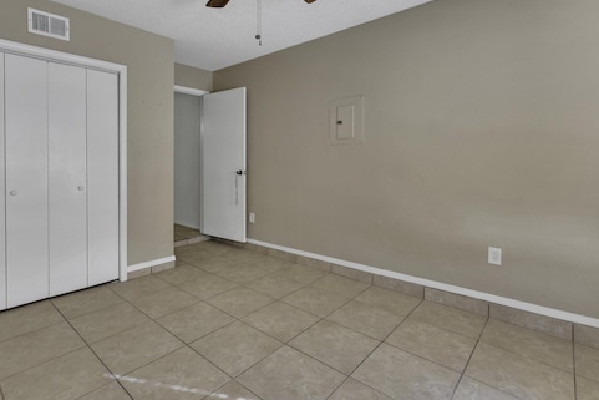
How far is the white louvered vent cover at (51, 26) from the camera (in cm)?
255.9
